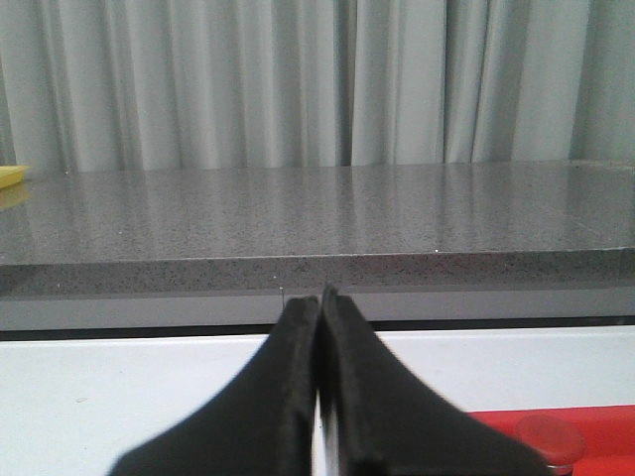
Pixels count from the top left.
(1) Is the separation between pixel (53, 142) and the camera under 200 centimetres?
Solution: Yep
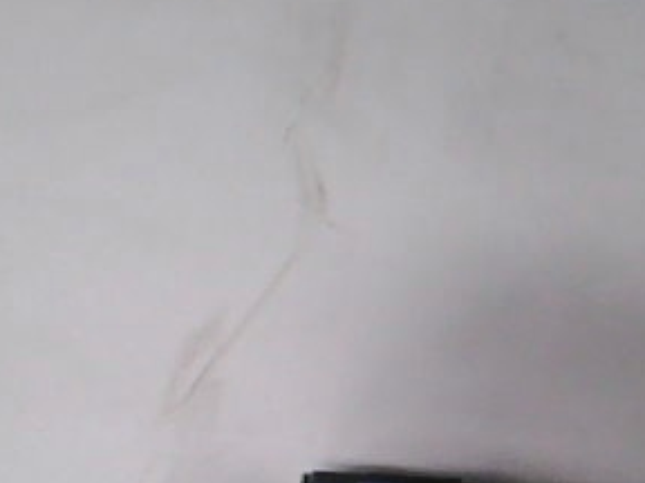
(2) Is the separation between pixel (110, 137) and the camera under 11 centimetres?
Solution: Nope
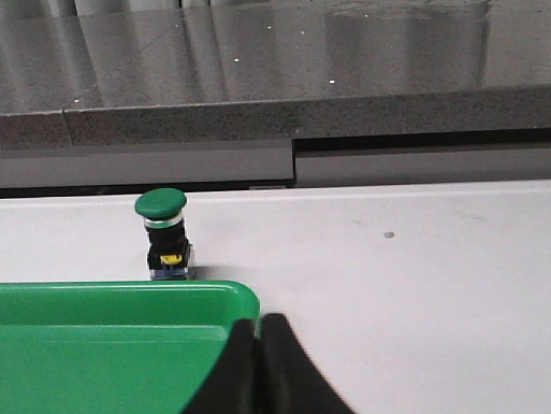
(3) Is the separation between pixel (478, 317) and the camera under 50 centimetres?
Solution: Yep
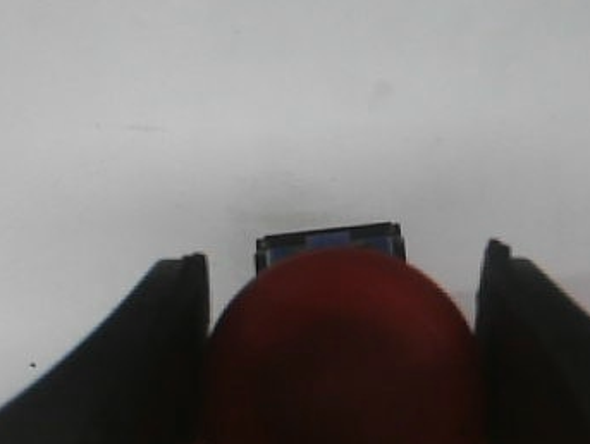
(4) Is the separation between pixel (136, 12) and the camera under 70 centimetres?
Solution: Yep
